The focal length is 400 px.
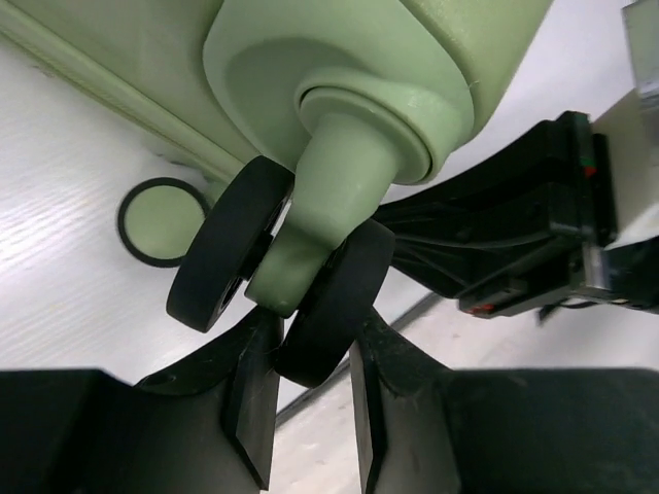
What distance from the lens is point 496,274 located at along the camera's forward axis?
19.5cm

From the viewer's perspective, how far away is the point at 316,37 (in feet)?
0.29

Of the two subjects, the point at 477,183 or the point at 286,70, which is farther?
the point at 477,183

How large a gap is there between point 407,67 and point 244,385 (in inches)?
3.02

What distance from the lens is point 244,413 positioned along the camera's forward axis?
7.3 cm

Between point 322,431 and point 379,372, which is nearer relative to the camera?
point 379,372

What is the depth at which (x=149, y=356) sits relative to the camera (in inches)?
11.16

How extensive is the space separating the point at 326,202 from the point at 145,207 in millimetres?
207

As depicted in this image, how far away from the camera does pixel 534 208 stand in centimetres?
16.0

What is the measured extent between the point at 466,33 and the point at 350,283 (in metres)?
0.07

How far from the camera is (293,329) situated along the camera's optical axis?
11.3cm

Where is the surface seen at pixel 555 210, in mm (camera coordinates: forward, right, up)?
(151, 84, 16)

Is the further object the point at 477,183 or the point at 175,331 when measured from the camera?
the point at 175,331

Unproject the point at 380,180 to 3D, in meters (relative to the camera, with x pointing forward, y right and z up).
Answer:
(0.108, 0.013, 0.019)

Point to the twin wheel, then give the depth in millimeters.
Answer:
(224, 259), 107 millimeters

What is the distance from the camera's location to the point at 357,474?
366 mm

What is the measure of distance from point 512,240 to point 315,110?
0.11 metres

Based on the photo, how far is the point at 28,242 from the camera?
0.25 meters
